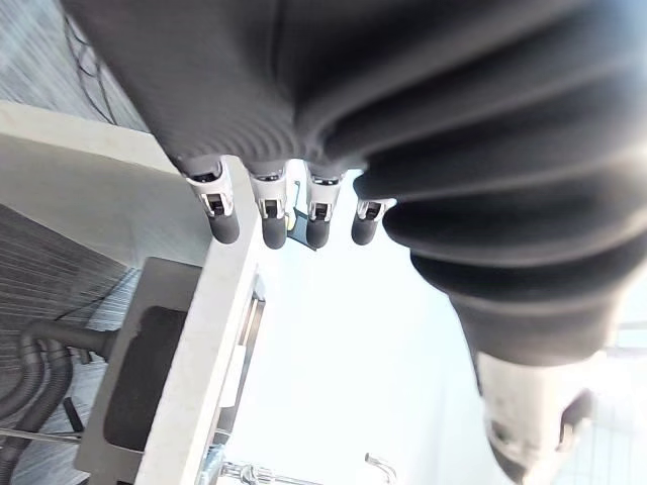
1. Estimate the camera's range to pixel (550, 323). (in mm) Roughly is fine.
About 66 mm.
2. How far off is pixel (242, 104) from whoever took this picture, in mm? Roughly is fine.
About 69 mm.
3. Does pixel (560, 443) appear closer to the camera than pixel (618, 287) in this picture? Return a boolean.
False
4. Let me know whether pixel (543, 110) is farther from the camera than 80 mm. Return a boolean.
False
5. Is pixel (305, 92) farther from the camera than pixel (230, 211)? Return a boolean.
False
